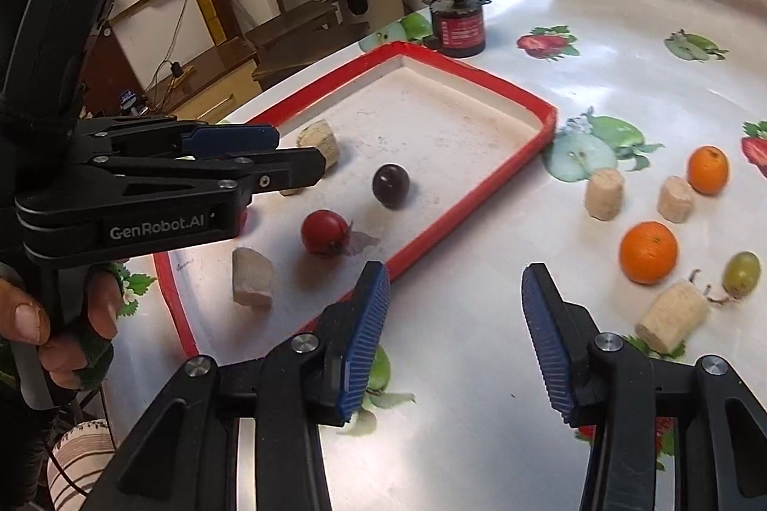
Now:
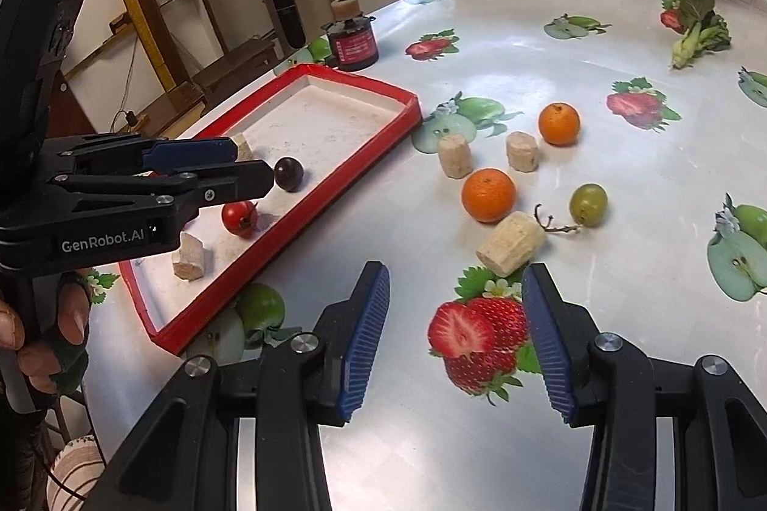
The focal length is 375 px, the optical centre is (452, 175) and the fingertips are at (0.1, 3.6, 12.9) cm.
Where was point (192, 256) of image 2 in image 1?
[260, 282]
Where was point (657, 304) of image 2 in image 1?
out of view
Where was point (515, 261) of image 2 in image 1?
[679, 340]
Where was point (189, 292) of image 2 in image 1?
[252, 323]
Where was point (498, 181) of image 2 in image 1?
[668, 242]
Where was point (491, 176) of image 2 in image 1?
[660, 234]
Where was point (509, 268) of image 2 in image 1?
[673, 347]
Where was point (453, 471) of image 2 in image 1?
out of view
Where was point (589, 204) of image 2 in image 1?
[746, 276]
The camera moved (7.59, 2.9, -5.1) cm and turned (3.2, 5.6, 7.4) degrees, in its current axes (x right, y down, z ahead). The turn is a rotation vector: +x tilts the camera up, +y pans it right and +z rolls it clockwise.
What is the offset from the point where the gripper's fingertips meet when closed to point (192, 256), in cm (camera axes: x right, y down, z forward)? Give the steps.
Match in image 1: (260, 282)
Lens distortion: significant, but it mostly cancels in the depth
Without the rotation = (260, 282) rotated by (-3.2, -5.6, -7.4) degrees = (225, 340)
Parallax in y = 340 − 256 = 84 px
Pixels from centre = 340 − 175 = 165 px
Depth = (focal length × move down − pixels from centre × move ahead) / parallax = (375 × 2.9 − 165 × (-5.1)) / 84 = (1087.5 − (-841.5)) / 84 = 1929 / 84 = 23.0 cm
Right of the camera ≈ -19.7 cm
Down from the camera ≈ 6.1 cm
From the fingertips = (right, down, depth) − fingertips = (-19.7, 6.1, 23.0) − (0.1, 3.6, 12.9) = (-19.8, 2.5, 10.1) cm
Would closing now pinch that exact spot? no
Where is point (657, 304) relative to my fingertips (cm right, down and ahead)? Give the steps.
Match in image 1: out of view, so can't triangulate
Depth ≈ 19.2 cm
Right of the camera ≈ 12.4 cm
Down from the camera ≈ 7.8 cm
From the fingertips = (right, down, depth) − fingertips = (12.4, 7.8, 19.2) − (0.1, 3.6, 12.9) = (12.3, 4.2, 6.3) cm
Would closing now pinch that exact spot? no
